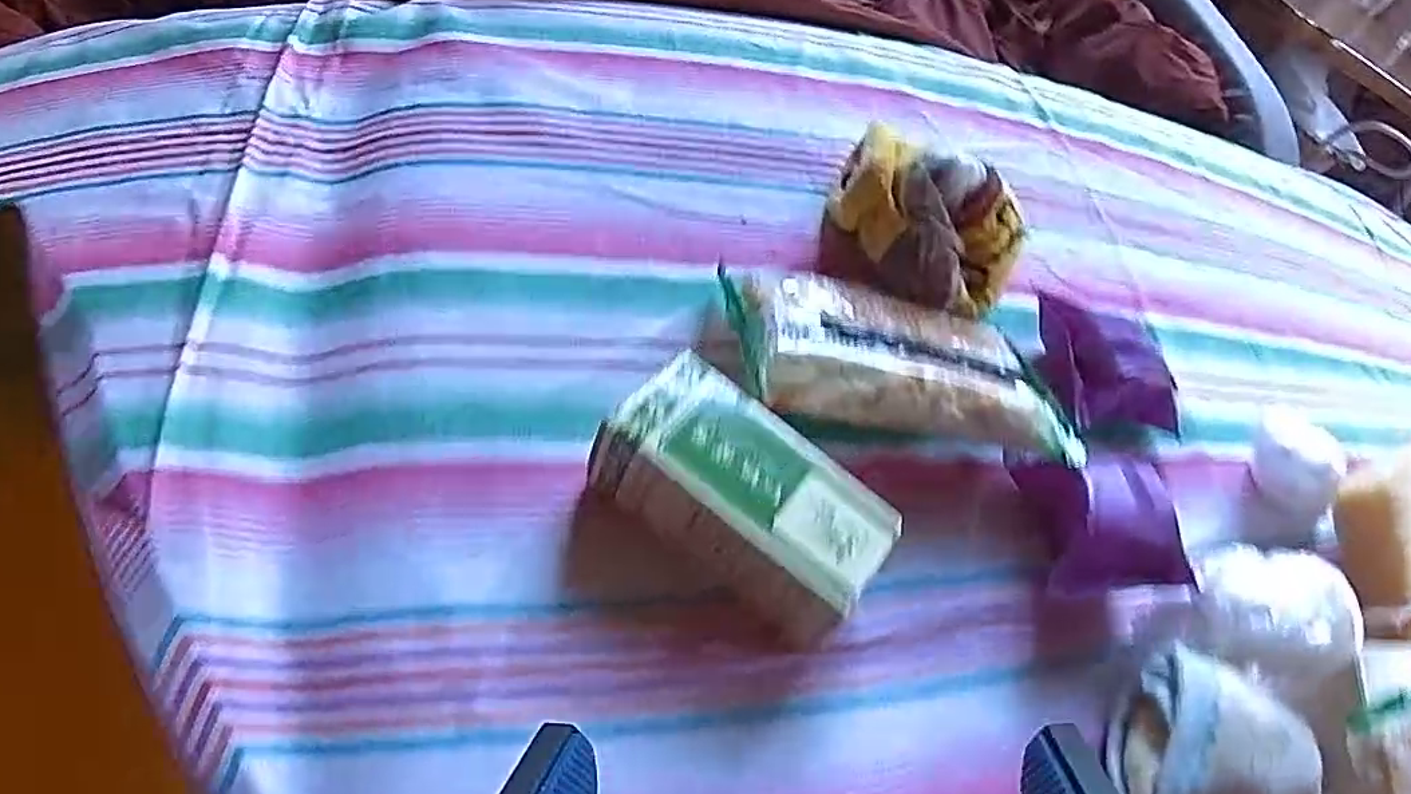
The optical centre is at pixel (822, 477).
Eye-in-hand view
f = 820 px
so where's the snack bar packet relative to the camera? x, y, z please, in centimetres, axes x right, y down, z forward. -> [2.4, -4.2, 22.9]
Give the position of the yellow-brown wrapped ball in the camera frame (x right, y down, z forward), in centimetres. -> [3.6, -8.8, 23.8]
